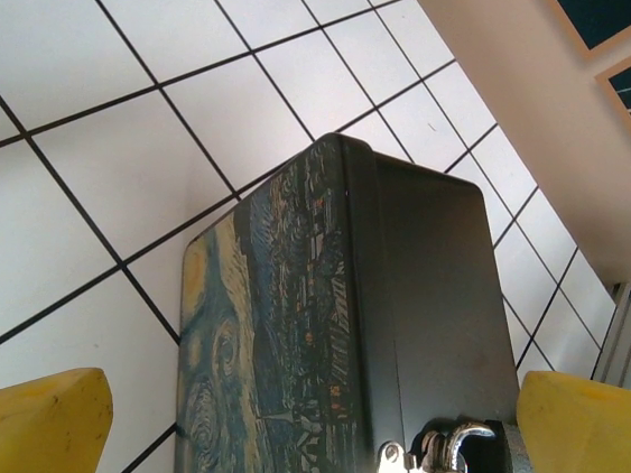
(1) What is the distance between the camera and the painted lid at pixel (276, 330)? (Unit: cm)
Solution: 18.6 centimeters
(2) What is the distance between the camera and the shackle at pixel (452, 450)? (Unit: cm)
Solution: 14.6 centimeters
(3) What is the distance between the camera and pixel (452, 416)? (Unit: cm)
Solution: 15.6 centimeters
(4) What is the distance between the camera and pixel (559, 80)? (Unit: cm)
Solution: 56.0 centimeters
